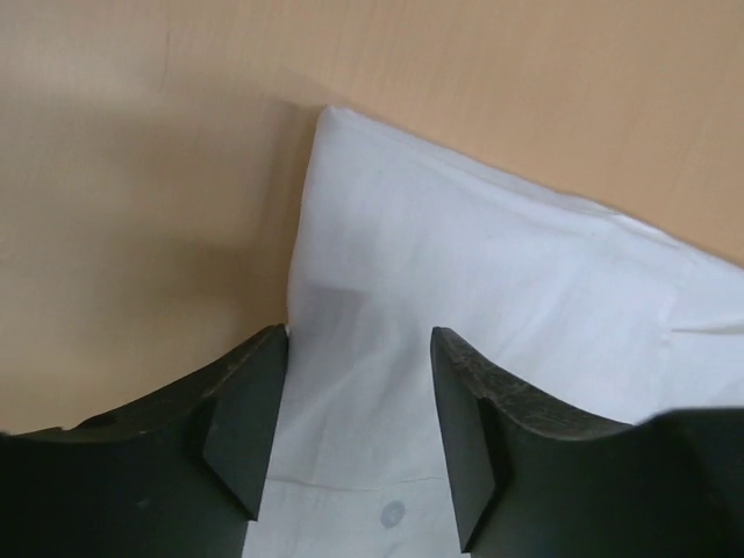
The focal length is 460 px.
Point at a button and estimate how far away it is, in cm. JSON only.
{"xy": [394, 510], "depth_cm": 20.3}
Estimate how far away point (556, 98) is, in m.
0.200
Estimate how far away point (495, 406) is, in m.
0.081
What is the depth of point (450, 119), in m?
0.183
